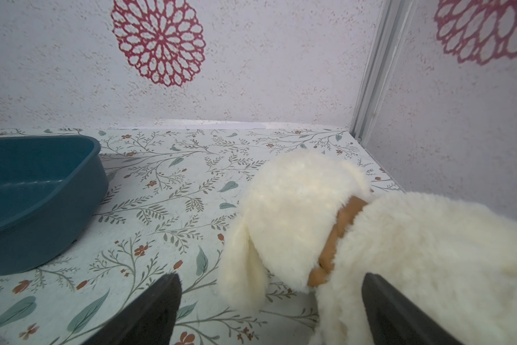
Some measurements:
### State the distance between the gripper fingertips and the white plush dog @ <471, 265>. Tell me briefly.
Estimated at 10.1 cm.

